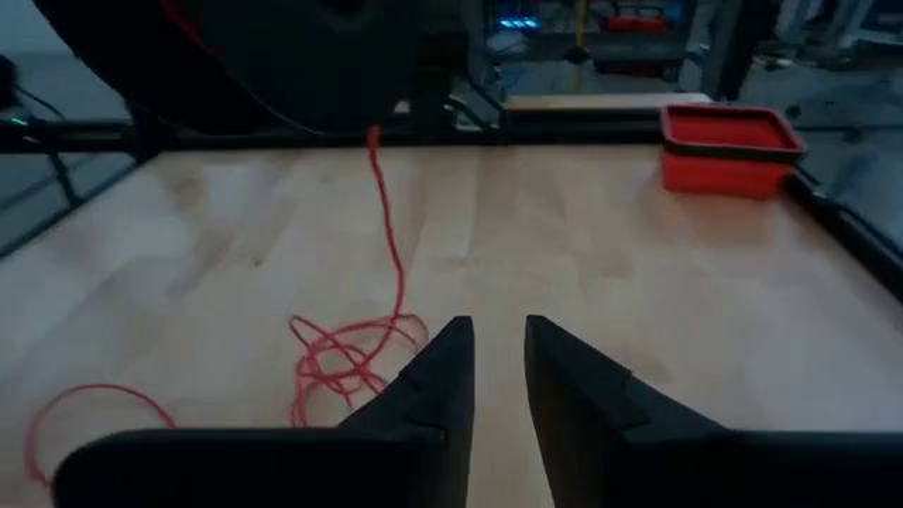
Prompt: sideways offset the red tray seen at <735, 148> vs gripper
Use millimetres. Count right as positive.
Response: +236

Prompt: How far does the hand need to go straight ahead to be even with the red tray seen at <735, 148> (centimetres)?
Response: 31.2

